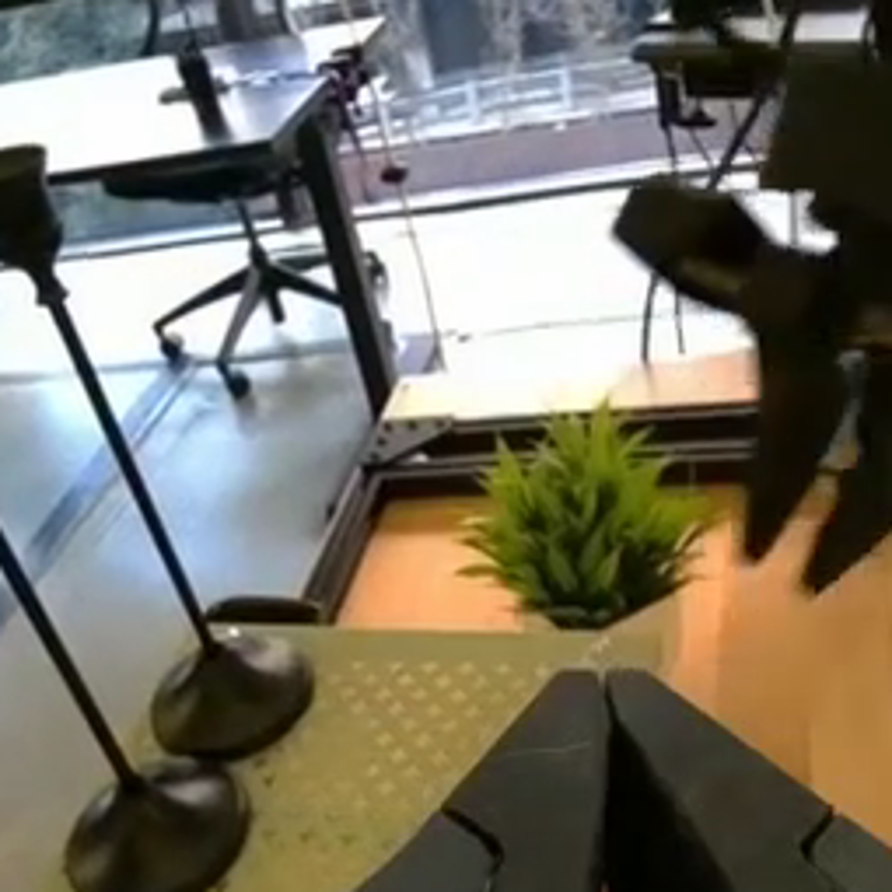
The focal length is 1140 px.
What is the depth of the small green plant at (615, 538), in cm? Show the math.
Actual span ≈ 11.0 cm
Edges: (497, 466), (683, 580)
Apparent span = √((683 − 497)² + (580 − 466)²) = 218 px
Distance from the camera = focal length × actual span ÷ apparent span = 1140 × 11.0 ÷ 218 = 57.5 cm
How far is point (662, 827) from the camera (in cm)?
7.8
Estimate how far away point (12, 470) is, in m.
2.918
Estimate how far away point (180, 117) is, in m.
2.193
